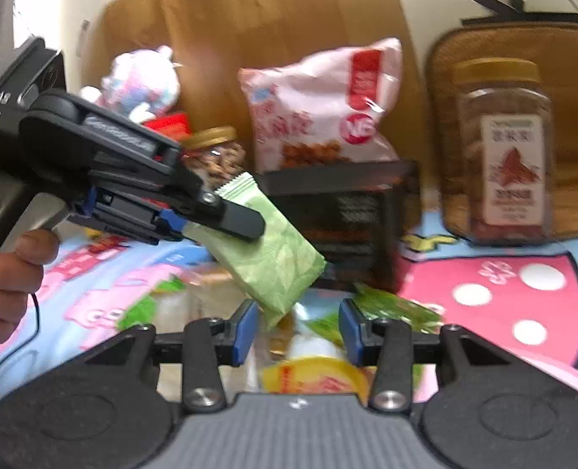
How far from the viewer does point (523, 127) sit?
0.20 m

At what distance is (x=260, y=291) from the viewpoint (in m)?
0.17

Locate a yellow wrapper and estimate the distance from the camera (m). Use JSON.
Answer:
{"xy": [313, 377], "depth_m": 0.137}

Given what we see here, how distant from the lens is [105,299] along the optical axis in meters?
0.33

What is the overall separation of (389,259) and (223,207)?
0.424ft

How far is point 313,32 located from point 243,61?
12.9 centimetres

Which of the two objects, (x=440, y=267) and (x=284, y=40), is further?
(x=284, y=40)

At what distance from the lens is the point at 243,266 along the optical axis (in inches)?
7.03

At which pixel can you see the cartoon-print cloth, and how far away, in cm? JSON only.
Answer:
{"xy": [517, 290], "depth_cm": 18.9}

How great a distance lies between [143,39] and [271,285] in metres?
0.63

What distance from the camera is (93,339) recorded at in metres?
0.25

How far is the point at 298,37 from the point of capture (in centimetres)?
40.5

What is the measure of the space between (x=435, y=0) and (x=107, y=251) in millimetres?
673

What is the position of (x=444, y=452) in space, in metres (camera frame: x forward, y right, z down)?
(0.040, 0.026, 0.038)

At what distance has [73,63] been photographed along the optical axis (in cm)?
63.6

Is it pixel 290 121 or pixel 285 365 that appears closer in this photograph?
pixel 285 365

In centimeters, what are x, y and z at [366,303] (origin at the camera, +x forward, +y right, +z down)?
(21.6, 5.4, 4.9)

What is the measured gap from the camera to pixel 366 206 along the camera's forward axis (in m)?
0.22

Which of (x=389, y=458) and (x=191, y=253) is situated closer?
(x=389, y=458)
